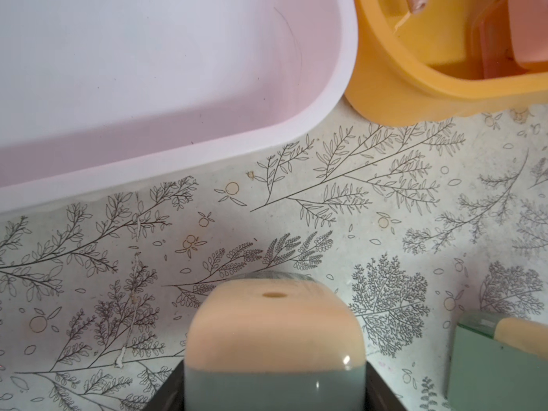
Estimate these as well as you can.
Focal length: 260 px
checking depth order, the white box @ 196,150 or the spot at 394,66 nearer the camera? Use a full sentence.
Of the spot at 394,66 and the white box @ 196,150, the one nearer the lens is the white box @ 196,150.
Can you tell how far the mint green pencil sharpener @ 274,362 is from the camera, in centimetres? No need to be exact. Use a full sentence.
In this image, the depth of the mint green pencil sharpener @ 274,362 is roughly 7 centimetres.
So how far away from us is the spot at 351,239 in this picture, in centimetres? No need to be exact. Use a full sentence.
Along the camera's viewing axis, the spot at 351,239 is 18 centimetres out.
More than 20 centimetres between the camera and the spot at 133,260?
No.
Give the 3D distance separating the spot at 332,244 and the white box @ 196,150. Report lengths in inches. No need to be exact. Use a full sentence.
Measured point to point, the spot at 332,244 and the white box @ 196,150 are 4 inches apart.
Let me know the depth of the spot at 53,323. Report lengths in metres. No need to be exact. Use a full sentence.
In camera coordinates, the spot at 53,323 has a depth of 0.15 metres.
